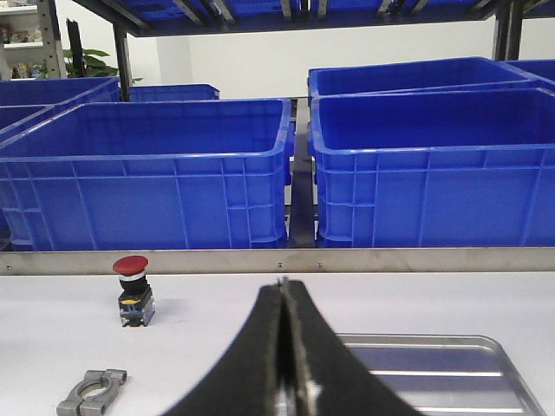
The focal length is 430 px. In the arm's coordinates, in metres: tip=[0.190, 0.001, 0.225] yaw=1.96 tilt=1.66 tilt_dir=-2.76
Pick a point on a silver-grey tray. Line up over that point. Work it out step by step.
Silver-grey tray: at (460, 376)
Spot straight below the gripper: below the image
Gap right in the image ≈ 0.148 m
Gap up in the image ≈ 0.234 m
Image right, in the arm's axes = (cos(yaw), sin(yaw)) = (cos(1.96), sin(1.96)) = (-0.379, 0.925)
Image up, in the arm's axes = (-sin(yaw), cos(yaw)) = (-0.925, -0.379)
Move = gap right * image right + gap up * image up = 0.148 * (-0.379, 0.925) + 0.234 * (-0.925, -0.379) = (-0.273, 0.048) m
Target = tip + move = (0.190, 0.001) + (-0.273, 0.048) = (-0.083, 0.049) m
Length of the move = sqrt((-0.273)^2 + 0.048^2) = 0.277 m
Lined up before the move (within 0.02 m)? 0.277 >= 0.02, so no
